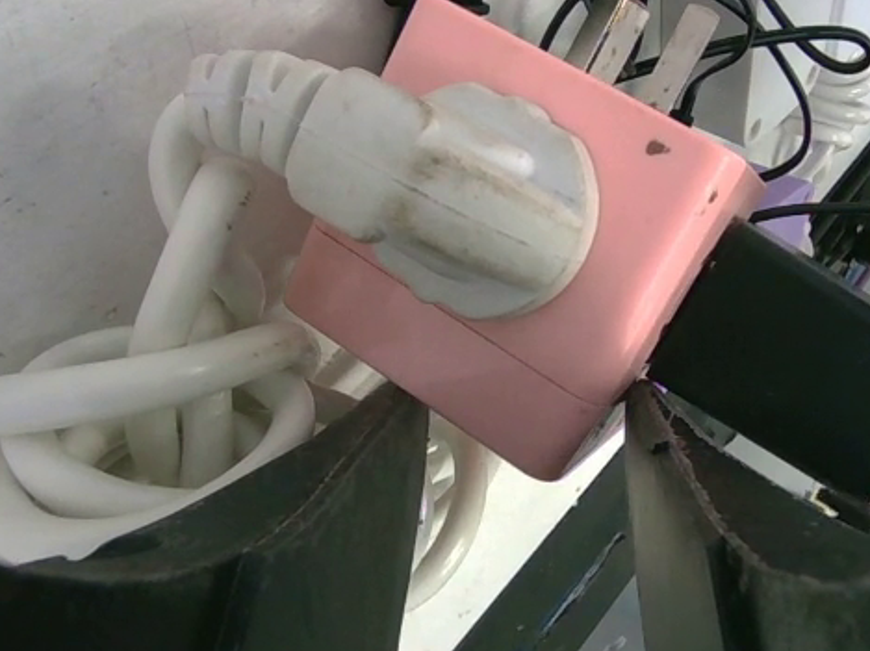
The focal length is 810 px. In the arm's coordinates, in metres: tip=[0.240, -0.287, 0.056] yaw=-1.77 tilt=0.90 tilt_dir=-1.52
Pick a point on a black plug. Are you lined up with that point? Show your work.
Black plug: at (804, 355)
Going straight down, the gripper lands at: (345, 282)
Offset right in the image ≈ 0.025 m
Offset up in the image ≈ 0.015 m (measured in the arm's xy plane; from this camera angle, the point appears below the landing spot)
Image right, in the arm's axes = (cos(yaw), sin(yaw)) = (cos(-1.77), sin(-1.77)) = (-0.198, -0.980)
Image up, in the arm's axes = (-sin(yaw), cos(yaw)) = (0.980, -0.198)
Move = offset right · image right + offset up · image up = 0.025 · (-0.198, -0.980) + 0.015 · (0.980, -0.198) = (0.010, -0.027) m
Goal = tip + move = (0.240, -0.287) + (0.010, -0.027) = (0.250, -0.314) m
Length of the move = √(0.010² + (-0.027)²) = 0.029 m
Lined up (within 0.02 m)? 0.029 ≥ 0.02, so no
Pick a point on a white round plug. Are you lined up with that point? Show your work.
White round plug: at (462, 190)
Going straight down, the gripper lands at: (345, 282)
Offset right in the image ≈ -0.016 m (measured in the arm's xy plane; from this camera angle, the point appears right of the landing spot)
Offset up in the image ≈ 0.054 m
Image right, in the arm's axes = (cos(yaw), sin(yaw)) = (cos(-1.77), sin(-1.77)) = (-0.198, -0.980)
Image up, in the arm's axes = (-sin(yaw), cos(yaw)) = (0.980, -0.198)
Move = offset right · image right + offset up · image up = -0.016 · (-0.198, -0.980) + 0.054 · (0.980, -0.198) = (0.056, 0.005) m
Goal = tip + move = (0.240, -0.287) + (0.056, 0.005) = (0.296, -0.282) m
Length of the move = √(0.056² + 0.005²) = 0.056 m
Lined up (within 0.02 m)? 0.056 ≥ 0.02, so no
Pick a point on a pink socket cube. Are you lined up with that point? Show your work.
Pink socket cube: at (627, 275)
Going straight down, the gripper lands at: (345, 282)
Offset right in the image ≈ 0.003 m
Offset up in the image ≈ 0.035 m
Image right, in the arm's axes = (cos(yaw), sin(yaw)) = (cos(-1.77), sin(-1.77)) = (-0.198, -0.980)
Image up, in the arm's axes = (-sin(yaw), cos(yaw)) = (0.980, -0.198)
Move = offset right · image right + offset up · image up = 0.003 · (-0.198, -0.980) + 0.035 · (0.980, -0.198) = (0.034, -0.010) m
Goal = tip + move = (0.240, -0.287) + (0.034, -0.010) = (0.274, -0.297) m
Length of the move = √(0.034² + (-0.010)²) = 0.035 m
Lined up (within 0.02 m)? 0.035 ≥ 0.02, so no
